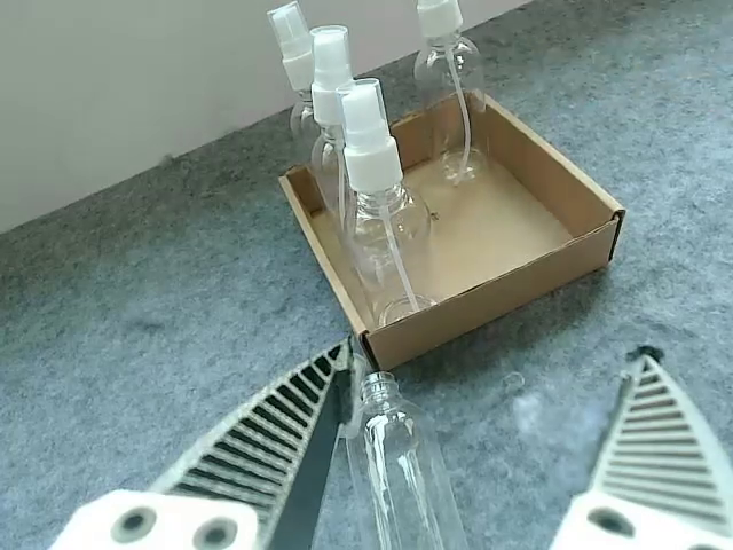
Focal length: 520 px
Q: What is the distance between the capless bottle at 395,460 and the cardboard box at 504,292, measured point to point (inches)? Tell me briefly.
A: Approximately 4.0 inches.
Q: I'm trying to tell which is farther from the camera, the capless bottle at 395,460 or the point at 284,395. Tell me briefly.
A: It would be the capless bottle at 395,460.
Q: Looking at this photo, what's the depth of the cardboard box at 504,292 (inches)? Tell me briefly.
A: About 10.6 inches from the camera.
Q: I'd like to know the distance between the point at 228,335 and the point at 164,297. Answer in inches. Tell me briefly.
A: Around 2.7 inches.
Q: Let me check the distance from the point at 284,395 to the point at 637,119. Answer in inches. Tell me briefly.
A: roughly 13.9 inches
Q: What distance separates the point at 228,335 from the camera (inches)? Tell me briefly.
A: 12.8 inches, roughly.
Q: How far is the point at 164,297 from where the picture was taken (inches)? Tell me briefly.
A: Its depth is about 14.2 inches.
